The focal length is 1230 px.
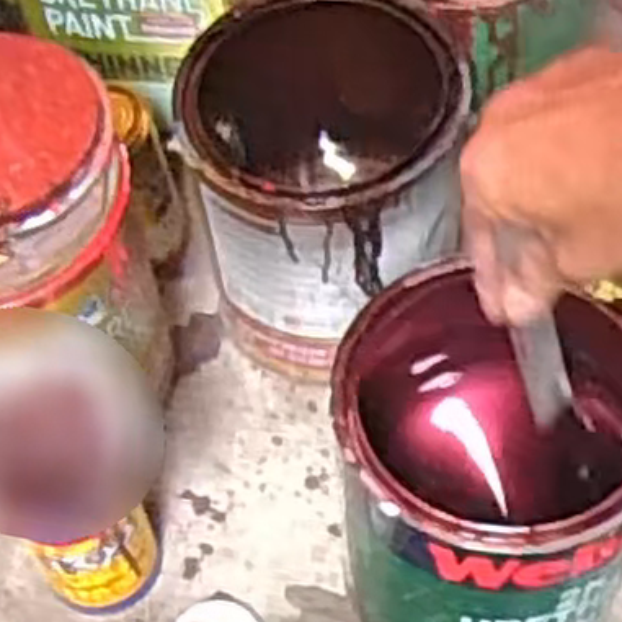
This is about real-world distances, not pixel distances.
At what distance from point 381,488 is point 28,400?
7.79 inches

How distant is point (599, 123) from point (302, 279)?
0.260 meters

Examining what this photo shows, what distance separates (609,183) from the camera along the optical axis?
0.475m

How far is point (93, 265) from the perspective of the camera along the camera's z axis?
64.2 cm

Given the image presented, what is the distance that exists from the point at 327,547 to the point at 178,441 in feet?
0.395

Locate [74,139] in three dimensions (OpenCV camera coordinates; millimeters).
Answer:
(-127, -91, 658)

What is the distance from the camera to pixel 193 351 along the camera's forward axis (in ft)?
2.733

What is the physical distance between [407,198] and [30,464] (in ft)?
0.820

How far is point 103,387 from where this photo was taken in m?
0.647

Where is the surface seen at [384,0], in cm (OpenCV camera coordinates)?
(4.2, -17.9, 73.1)

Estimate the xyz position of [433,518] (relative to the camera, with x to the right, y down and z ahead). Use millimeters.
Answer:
(55, 94, 556)

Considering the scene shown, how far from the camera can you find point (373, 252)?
69.3 cm

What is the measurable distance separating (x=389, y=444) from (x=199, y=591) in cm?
16.7

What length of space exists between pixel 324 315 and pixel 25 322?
0.187m

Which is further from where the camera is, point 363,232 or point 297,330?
point 297,330

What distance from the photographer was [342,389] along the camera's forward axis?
59.8 cm

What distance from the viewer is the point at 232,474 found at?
78.4 cm

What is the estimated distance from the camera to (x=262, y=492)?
77.7 cm

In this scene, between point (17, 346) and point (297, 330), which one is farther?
point (297, 330)

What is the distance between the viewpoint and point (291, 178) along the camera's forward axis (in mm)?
887
